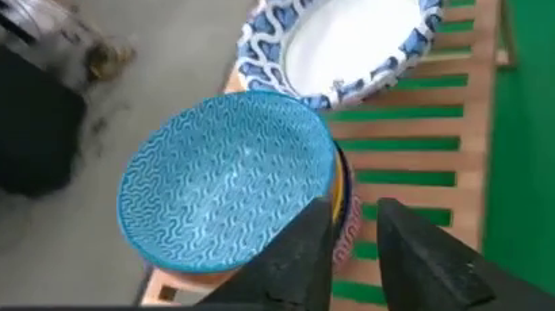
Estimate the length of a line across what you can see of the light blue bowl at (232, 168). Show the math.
True span: about 11.7 cm
Opposite edges: (140, 250), (304, 106)
Span in the image = sqrt((304 - 140)^2 + (250 - 106)^2) = 218 px
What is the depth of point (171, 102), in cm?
220.9
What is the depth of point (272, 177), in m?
0.259
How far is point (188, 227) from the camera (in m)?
0.258
